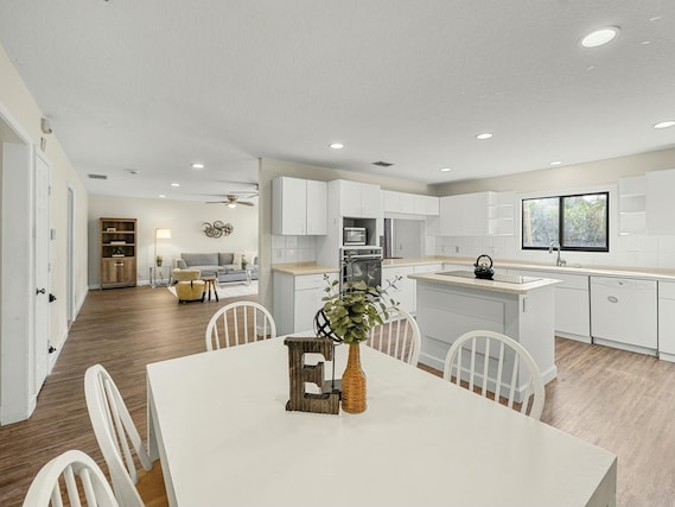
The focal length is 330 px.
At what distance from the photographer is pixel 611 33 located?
5.46 ft

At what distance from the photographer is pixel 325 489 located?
807mm

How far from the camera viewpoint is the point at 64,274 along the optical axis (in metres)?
4.51

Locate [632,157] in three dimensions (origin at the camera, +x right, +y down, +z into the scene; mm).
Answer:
(3732, -1213, 4067)

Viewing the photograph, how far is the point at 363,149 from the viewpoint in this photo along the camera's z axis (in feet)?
12.9

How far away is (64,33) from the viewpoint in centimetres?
183

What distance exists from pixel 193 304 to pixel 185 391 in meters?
5.90

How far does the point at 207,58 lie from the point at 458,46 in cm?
146

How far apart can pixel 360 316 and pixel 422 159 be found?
3742 millimetres

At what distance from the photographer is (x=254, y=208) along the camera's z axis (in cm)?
1095

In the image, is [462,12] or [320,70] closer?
[462,12]

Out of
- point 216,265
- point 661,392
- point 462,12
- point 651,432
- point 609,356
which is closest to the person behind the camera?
point 462,12

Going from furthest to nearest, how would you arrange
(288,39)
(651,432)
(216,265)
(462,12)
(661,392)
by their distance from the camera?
(216,265)
(661,392)
(651,432)
(288,39)
(462,12)

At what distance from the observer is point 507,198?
5.40 meters

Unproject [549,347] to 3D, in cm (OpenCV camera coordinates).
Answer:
(194, 85, 297)

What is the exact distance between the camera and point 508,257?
5434 mm

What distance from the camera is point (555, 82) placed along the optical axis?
7.24 feet

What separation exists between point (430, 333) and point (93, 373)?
114 inches

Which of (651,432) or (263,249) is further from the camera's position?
(263,249)

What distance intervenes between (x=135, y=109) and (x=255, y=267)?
25.7 feet

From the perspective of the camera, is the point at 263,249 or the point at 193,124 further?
the point at 263,249

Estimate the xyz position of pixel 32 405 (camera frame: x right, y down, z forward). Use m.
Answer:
(-2.33, 1.16, 2.67)

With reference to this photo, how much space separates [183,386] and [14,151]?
2341 millimetres
